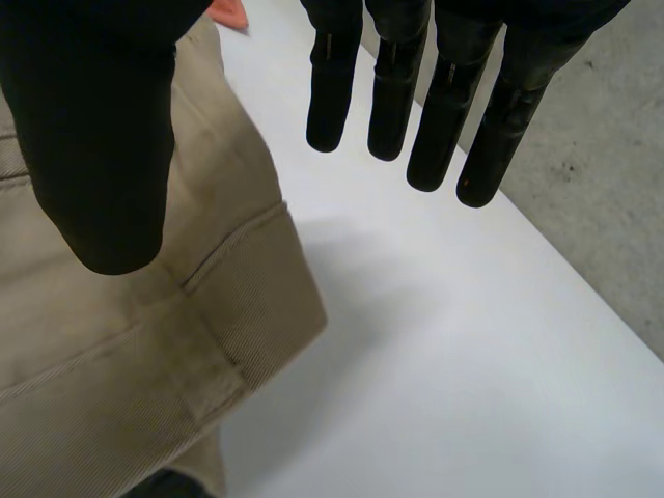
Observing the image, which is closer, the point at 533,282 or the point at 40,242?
the point at 40,242

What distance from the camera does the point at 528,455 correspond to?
0.227 m

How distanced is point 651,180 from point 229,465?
511mm

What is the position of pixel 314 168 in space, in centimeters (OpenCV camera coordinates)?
(-1.0, -5.7, 30.4)

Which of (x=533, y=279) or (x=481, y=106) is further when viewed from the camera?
(x=481, y=106)

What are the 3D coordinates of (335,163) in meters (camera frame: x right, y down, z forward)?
(0.006, -0.066, 0.326)

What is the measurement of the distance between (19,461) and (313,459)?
96mm

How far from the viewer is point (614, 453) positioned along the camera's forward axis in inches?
10.87

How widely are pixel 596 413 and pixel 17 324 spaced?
354 mm

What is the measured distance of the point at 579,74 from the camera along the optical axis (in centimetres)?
47.1

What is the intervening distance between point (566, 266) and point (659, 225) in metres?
0.100

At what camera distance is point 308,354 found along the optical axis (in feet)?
0.627

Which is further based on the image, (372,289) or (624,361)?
(624,361)

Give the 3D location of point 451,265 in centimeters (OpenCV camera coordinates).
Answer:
(9.8, 1.5, 32.4)

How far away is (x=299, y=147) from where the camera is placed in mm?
312

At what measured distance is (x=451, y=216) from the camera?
0.390 metres

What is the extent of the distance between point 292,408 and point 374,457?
1.66 inches

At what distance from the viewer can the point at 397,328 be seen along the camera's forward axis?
0.779ft

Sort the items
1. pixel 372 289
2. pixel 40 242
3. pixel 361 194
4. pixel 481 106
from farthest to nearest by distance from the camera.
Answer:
1. pixel 481 106
2. pixel 361 194
3. pixel 372 289
4. pixel 40 242

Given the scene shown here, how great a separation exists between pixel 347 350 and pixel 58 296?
0.415 feet

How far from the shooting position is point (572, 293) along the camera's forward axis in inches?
17.35

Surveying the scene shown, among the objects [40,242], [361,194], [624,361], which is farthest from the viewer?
[624,361]

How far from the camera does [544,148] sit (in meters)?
0.507
